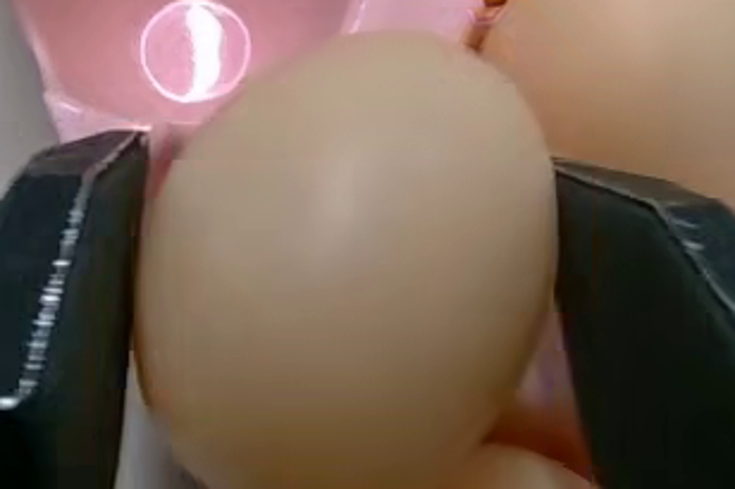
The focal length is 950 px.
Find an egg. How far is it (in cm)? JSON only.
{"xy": [347, 270], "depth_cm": 7.7}
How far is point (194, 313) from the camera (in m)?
0.081
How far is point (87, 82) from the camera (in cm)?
13.5
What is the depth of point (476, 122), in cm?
8.7
